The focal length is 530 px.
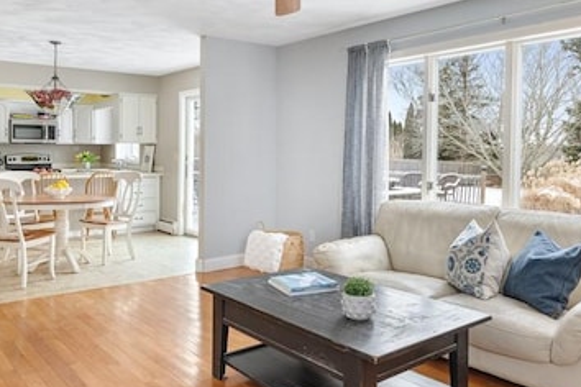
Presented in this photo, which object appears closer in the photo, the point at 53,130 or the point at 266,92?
the point at 266,92

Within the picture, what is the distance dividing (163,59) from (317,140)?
2576 millimetres

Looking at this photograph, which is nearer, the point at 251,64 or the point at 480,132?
the point at 480,132

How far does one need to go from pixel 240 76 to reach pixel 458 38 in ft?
7.73

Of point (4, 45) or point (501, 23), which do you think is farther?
point (4, 45)

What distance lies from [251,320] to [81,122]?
677cm

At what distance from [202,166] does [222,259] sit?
100 centimetres

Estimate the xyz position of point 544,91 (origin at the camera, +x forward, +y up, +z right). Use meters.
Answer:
(3.76, 0.71, 1.75)

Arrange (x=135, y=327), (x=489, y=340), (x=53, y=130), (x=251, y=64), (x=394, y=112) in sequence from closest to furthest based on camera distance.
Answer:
(x=489, y=340) → (x=135, y=327) → (x=394, y=112) → (x=251, y=64) → (x=53, y=130)

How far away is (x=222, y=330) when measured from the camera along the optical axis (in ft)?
9.39

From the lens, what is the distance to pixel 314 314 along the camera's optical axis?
2437 millimetres

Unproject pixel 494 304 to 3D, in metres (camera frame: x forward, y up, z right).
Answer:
(2.95, -0.61, 1.12)

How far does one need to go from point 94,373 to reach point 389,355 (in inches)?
69.6

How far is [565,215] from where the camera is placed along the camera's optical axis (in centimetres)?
336

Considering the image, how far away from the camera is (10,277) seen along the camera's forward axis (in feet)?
16.4

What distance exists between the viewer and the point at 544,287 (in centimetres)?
289

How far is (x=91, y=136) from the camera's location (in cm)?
832

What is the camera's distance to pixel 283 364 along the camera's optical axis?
111 inches

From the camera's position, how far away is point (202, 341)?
11.3ft

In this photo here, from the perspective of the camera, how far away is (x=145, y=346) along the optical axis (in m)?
3.33

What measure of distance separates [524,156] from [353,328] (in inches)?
90.2

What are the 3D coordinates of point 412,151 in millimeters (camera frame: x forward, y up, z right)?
(4612, 357, 1045)

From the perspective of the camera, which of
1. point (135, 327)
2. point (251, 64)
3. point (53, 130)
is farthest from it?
point (53, 130)
